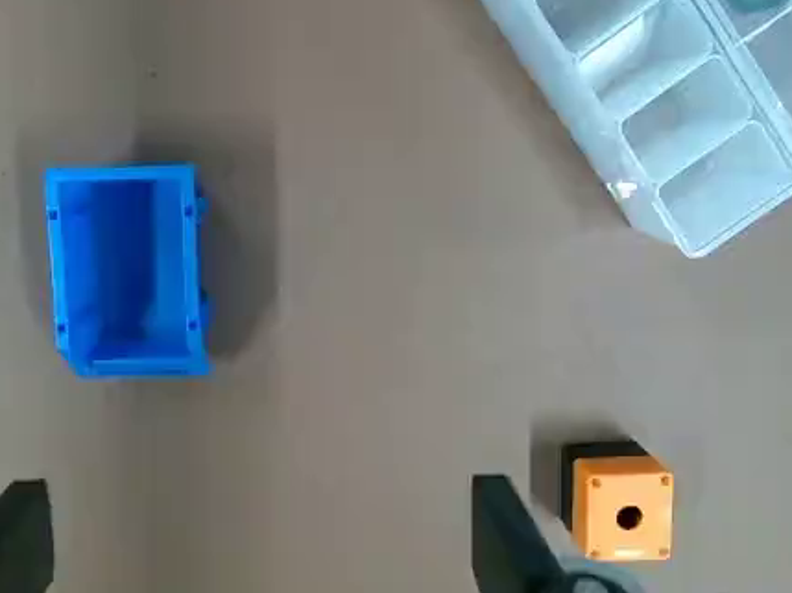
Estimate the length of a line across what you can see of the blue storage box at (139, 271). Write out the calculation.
Real size ~ 11.2 cm
Opposite edges: (53, 274), (198, 269)
Size in pixels = sqrt((198 - 53)**2 + (274 - 269)**2) = 145 px
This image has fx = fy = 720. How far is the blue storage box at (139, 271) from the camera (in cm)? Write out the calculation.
Distance from the camera = focal length * real size / size in pixels = 720 * 11.2 / 145 = 55.6 cm
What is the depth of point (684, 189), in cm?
56.9
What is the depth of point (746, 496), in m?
0.649
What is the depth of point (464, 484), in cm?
64.9
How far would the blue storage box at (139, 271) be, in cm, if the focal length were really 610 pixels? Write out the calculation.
Distance from the camera = focal length * real size / size in pixels = 610 * 11.2 / 145 = 47.1 cm
